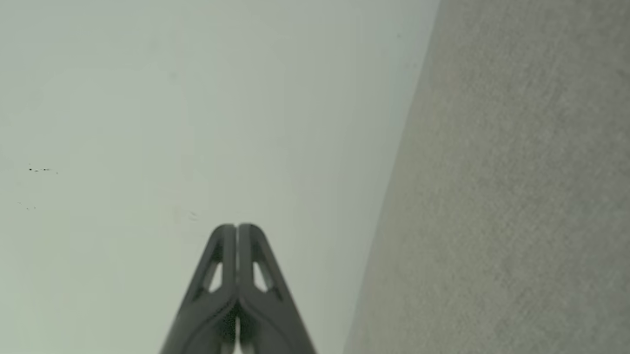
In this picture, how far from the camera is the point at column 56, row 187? 49.2 centimeters.
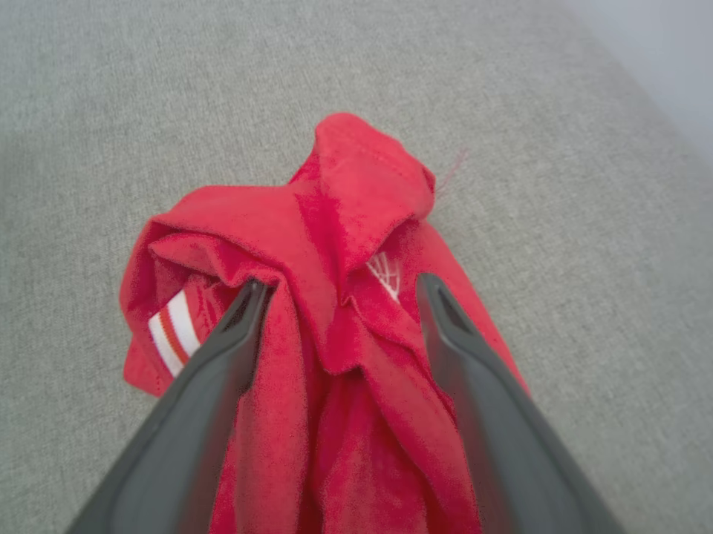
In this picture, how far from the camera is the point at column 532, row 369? 15.2 centimeters.
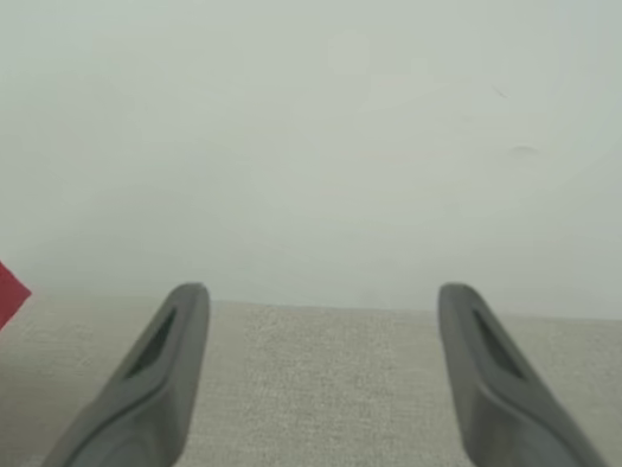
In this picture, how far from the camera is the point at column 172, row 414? 8.6 centimeters.
